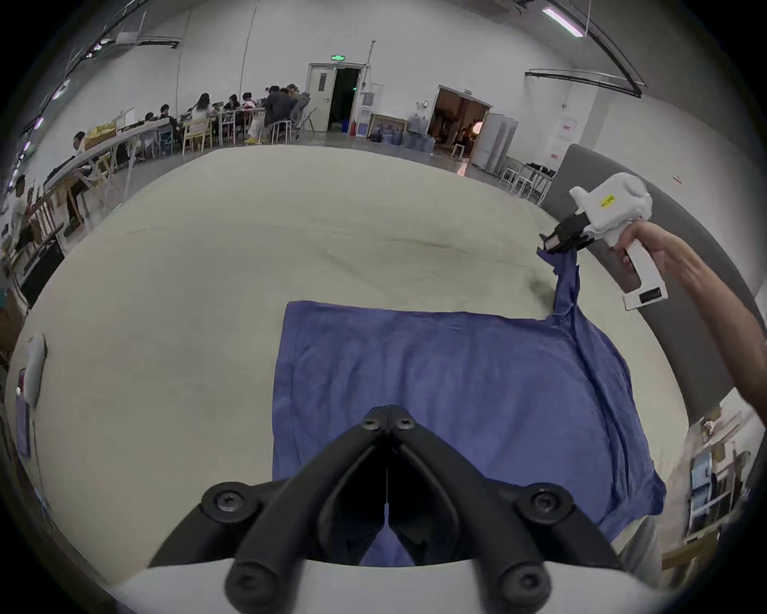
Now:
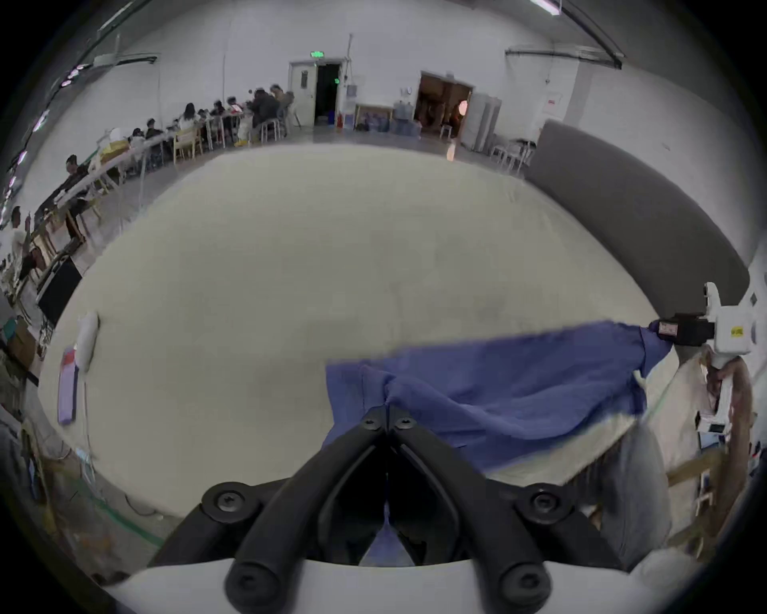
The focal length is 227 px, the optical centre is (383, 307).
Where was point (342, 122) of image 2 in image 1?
[356, 130]
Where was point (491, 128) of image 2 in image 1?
[505, 150]
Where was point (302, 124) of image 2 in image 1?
[315, 129]
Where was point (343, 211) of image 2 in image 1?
[329, 231]
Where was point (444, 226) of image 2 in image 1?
[464, 264]
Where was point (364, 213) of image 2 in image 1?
[358, 237]
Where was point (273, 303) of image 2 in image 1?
[200, 384]
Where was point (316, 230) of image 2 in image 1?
[286, 259]
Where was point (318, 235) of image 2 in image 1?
[287, 268]
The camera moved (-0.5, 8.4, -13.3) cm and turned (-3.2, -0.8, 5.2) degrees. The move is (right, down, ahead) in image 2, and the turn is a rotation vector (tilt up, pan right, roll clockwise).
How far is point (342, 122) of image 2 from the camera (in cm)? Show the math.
Match in image 1: (356, 130)
Lens distortion: too large to triangulate
Estimated depth ≈ 481.1 cm
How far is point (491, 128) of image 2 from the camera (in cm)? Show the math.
Match in image 1: (505, 150)
Lens distortion: too large to triangulate
Estimated depth ≈ 453.0 cm
